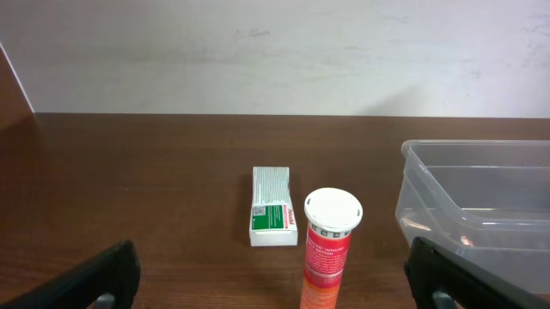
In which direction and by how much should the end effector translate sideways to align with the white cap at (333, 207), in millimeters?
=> right 34 millimeters
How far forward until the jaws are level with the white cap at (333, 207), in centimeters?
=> roughly 6.2 centimeters
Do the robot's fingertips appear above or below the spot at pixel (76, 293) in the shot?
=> above
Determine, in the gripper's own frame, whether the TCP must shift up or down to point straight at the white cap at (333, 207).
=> down
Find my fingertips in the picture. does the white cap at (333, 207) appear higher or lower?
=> higher
